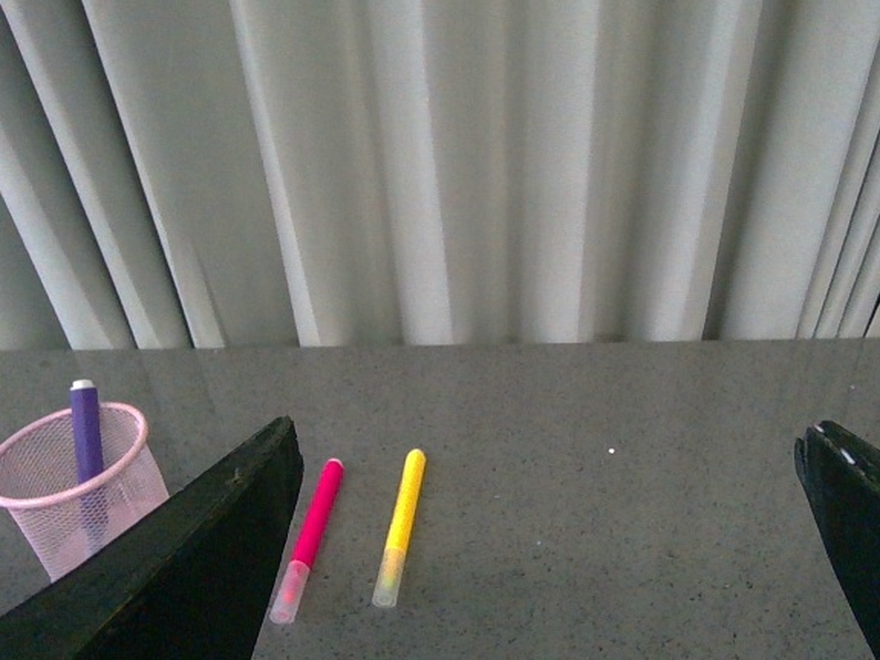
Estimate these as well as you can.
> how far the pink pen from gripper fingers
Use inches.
I'd put it at 15 inches.
